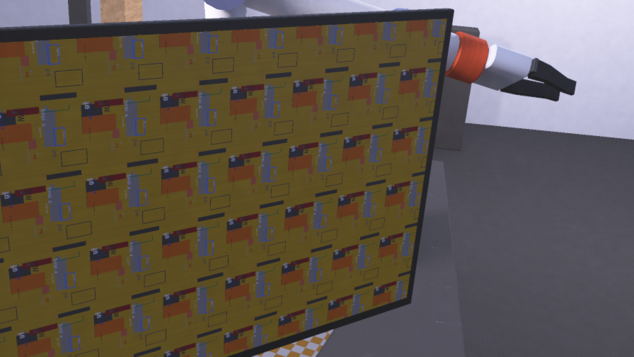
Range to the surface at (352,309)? It's about 787 mm away.
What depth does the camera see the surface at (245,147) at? Depth: 627 mm.
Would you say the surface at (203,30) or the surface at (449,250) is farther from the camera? The surface at (449,250), I'd say.
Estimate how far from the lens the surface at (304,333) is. Somewhere near 759 mm.
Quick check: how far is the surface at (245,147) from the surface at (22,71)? About 200 mm apart.
